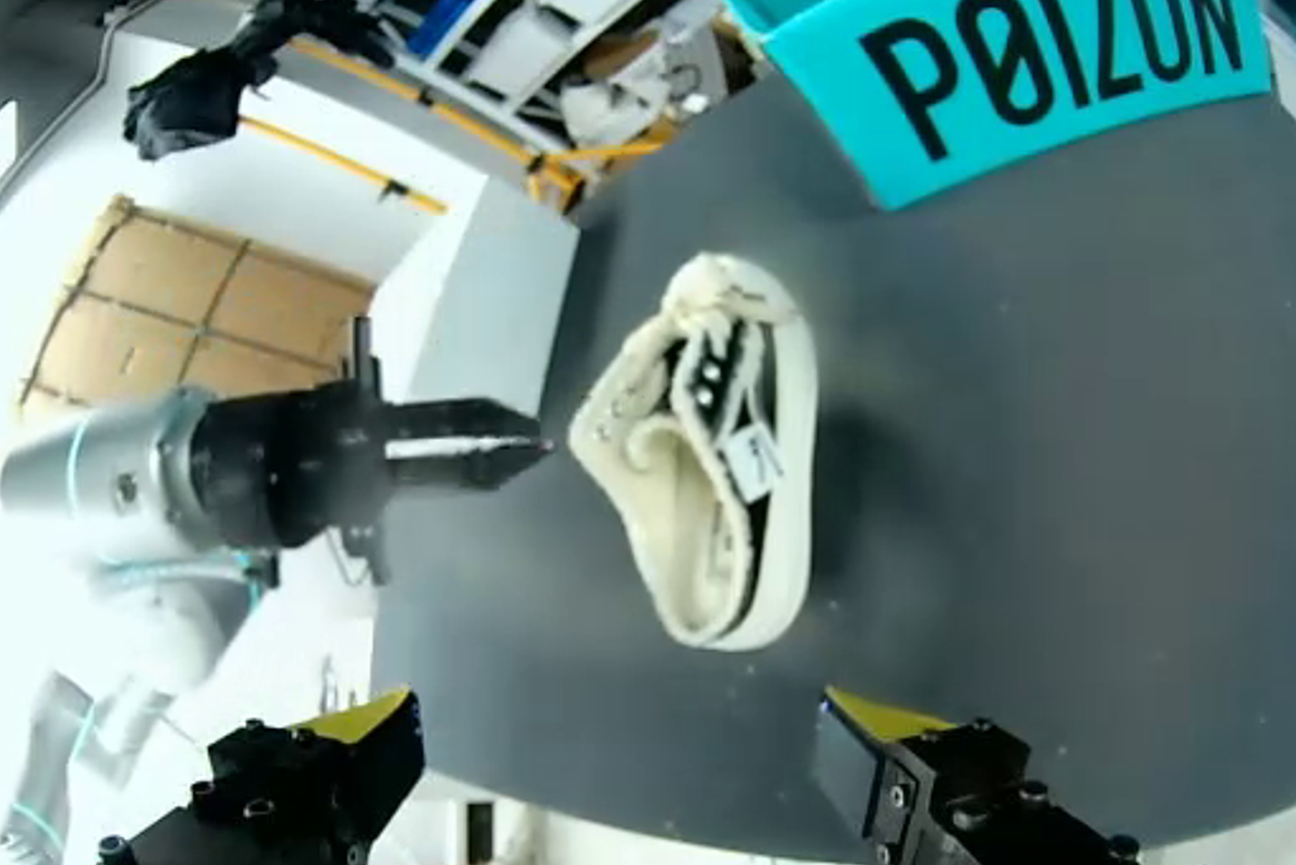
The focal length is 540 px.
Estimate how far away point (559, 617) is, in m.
0.434
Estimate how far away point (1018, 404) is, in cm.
21.2
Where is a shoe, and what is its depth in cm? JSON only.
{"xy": [691, 429], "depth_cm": 25.4}
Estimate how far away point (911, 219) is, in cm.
27.5
